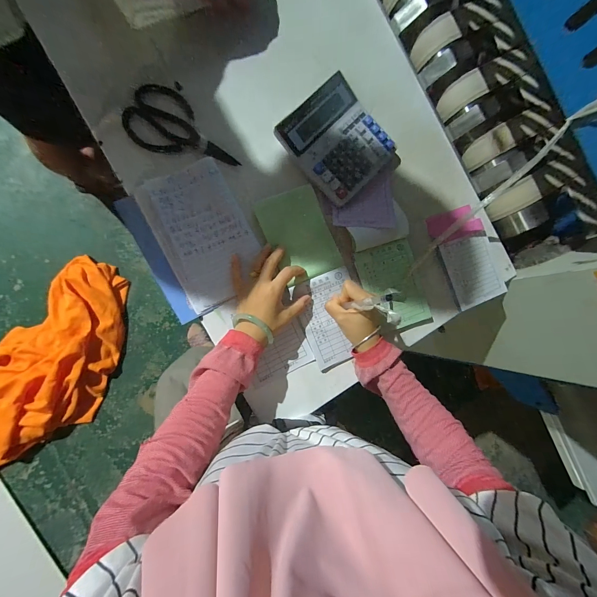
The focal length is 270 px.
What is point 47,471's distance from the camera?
106.9cm

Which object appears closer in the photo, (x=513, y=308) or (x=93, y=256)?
(x=513, y=308)

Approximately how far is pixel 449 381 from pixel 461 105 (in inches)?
43.86

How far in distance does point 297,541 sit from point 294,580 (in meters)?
0.023

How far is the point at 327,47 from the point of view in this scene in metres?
0.486

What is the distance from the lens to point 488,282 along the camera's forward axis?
0.509 metres

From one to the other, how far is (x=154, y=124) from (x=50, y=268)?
41.50 inches

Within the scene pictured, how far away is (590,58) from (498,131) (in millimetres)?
160

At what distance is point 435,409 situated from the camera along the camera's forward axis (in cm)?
39.4

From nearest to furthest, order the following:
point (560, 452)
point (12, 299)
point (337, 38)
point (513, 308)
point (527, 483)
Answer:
1. point (337, 38)
2. point (513, 308)
3. point (560, 452)
4. point (12, 299)
5. point (527, 483)

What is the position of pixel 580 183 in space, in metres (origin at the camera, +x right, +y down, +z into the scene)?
(0.553, -0.225, 0.539)

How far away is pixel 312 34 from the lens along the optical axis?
483 millimetres

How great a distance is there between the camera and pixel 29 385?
3.325 ft

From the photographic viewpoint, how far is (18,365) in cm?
104.6

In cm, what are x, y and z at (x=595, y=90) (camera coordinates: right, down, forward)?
(38.2, -26.8, 35.4)

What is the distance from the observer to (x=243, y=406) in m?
0.426

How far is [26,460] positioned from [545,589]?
152.8cm

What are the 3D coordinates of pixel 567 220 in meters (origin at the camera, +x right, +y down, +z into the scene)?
(0.525, -0.152, 0.538)

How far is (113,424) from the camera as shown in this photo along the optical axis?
1.135 meters

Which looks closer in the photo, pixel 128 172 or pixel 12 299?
pixel 128 172

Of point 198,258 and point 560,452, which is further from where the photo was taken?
point 560,452

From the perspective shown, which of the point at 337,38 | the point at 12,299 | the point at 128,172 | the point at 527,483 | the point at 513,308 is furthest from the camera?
the point at 527,483

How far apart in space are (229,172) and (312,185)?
0.440ft
